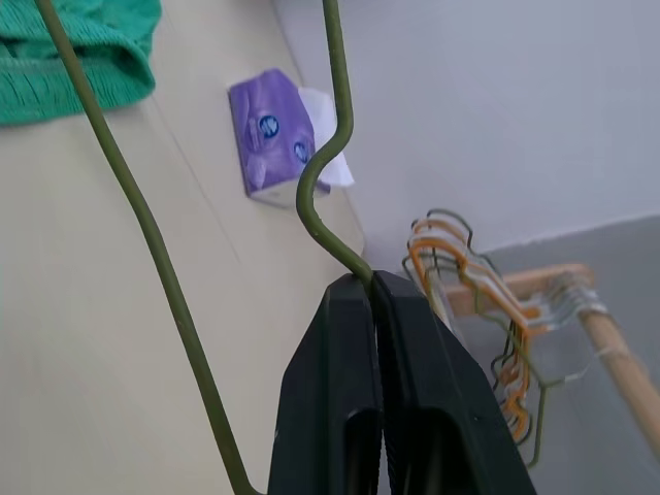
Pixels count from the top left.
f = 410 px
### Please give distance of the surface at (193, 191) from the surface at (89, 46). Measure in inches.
4.7

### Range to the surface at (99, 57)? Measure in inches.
9.6

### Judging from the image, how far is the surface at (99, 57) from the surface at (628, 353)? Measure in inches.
19.3

